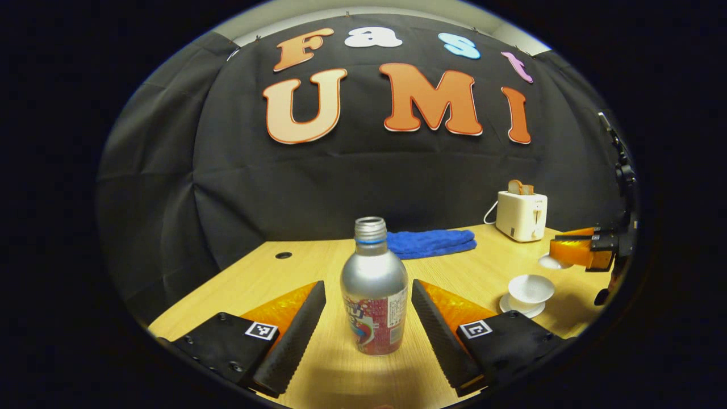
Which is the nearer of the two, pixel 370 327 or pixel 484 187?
pixel 370 327

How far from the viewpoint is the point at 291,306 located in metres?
0.098

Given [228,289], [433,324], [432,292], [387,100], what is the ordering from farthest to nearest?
[387,100], [228,289], [432,292], [433,324]

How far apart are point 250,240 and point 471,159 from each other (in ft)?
2.708

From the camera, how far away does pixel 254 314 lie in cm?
8.0

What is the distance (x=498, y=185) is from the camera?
538mm

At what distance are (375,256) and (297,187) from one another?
450 millimetres

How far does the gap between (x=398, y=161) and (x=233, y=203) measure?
0.572 m

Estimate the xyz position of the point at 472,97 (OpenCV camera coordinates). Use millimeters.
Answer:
(381, -436, 438)

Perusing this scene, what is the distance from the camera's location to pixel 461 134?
1.570 feet

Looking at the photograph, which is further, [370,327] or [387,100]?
[387,100]

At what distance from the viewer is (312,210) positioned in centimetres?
53.8

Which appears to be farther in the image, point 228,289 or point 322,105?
point 322,105

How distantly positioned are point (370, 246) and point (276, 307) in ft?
0.275

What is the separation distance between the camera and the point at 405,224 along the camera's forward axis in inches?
22.11

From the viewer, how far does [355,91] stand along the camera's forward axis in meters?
0.439

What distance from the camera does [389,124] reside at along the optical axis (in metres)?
0.465

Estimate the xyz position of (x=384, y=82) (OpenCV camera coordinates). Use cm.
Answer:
(6.4, -43.9, 43.1)

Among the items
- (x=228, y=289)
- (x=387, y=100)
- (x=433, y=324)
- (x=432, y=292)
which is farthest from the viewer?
(x=387, y=100)

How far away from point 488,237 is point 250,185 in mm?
783

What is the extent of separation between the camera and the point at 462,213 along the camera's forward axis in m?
0.562

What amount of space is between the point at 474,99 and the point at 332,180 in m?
0.599

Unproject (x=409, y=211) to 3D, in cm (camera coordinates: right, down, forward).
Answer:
(14.4, 1.2, 54.9)
